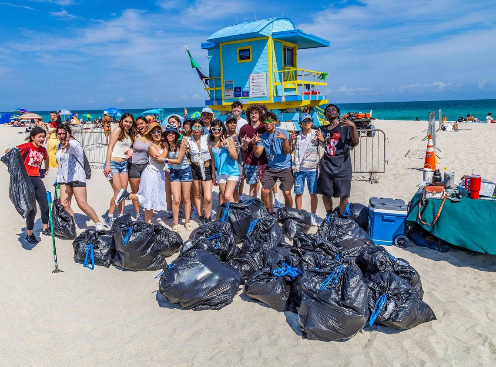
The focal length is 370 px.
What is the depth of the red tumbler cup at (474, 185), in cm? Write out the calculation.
Opposite edges: (474, 174), (471, 198)
True span ≈ 28.8 cm
Span in pixels = sqrt((474 - 471)^2 + (198 - 174)^2) = 24 px
Distance from the camera = focal length * true span / span in pixels = 370 * 28.8 / 24 = 444.0 cm
